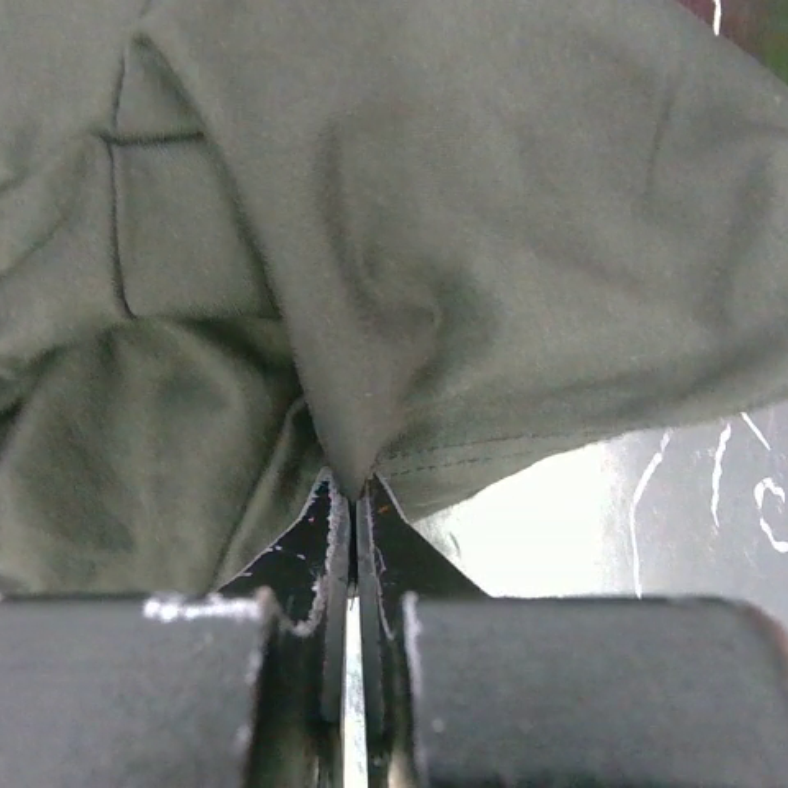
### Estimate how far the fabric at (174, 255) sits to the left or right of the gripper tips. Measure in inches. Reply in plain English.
1.5 inches to the left, roughly.

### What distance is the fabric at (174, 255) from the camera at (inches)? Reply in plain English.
It's about 5.3 inches away.

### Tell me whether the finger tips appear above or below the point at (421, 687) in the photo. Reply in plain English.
In the photo, the finger tips are above the point at (421, 687).

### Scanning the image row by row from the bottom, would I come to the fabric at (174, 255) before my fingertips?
No.

